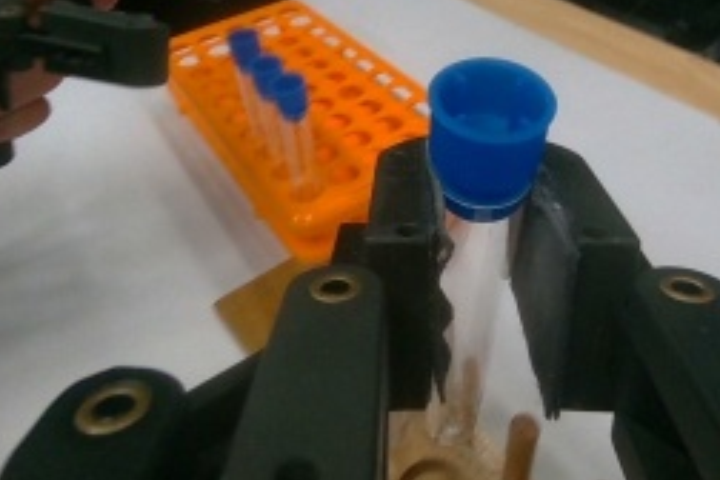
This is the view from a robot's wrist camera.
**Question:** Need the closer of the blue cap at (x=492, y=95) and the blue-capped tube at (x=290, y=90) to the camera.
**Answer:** The blue cap

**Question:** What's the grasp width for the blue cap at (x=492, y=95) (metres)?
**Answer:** 0.014 m

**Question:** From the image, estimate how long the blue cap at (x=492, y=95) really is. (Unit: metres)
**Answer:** 0.021 m

